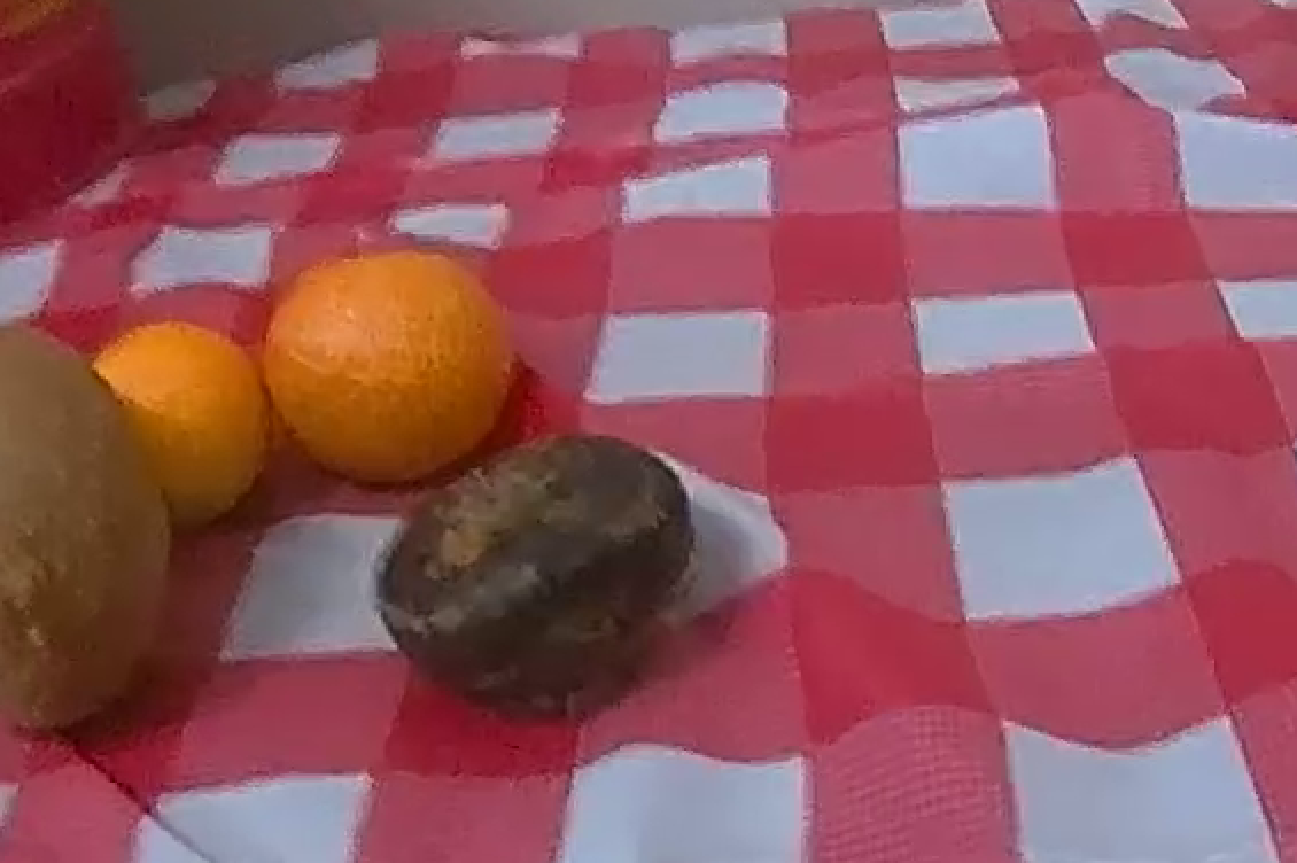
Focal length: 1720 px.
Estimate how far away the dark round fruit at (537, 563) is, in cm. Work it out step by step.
Actual size ≈ 3.8 cm
Edge pixels: (468, 696), (603, 437)
Apparent size = √((603 - 468)² + (696 - 437)²) = 292 px
Depth = focal length · actual size / apparent size = 1720 · 3.8 / 292 = 22.4 cm
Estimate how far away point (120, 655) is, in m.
0.221
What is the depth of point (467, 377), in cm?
26.6
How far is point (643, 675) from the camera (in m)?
0.223
